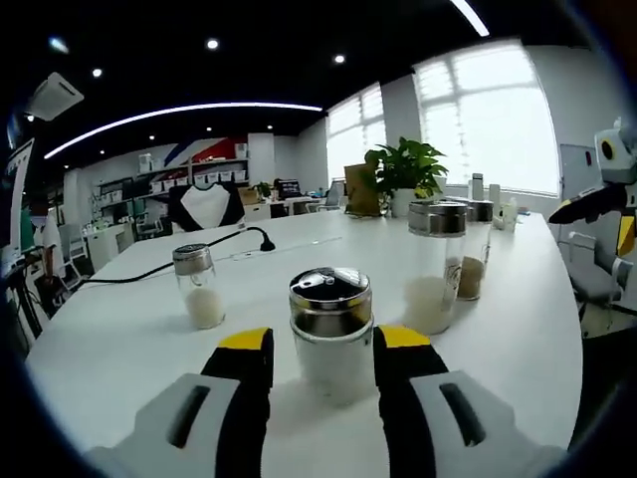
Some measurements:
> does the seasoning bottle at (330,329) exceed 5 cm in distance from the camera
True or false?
true
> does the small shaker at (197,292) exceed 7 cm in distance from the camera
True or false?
true
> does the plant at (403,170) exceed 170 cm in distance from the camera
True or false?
false
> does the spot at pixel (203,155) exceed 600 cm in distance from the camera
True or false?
false
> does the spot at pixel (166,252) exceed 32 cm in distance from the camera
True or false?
true
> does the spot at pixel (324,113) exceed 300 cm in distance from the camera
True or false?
true
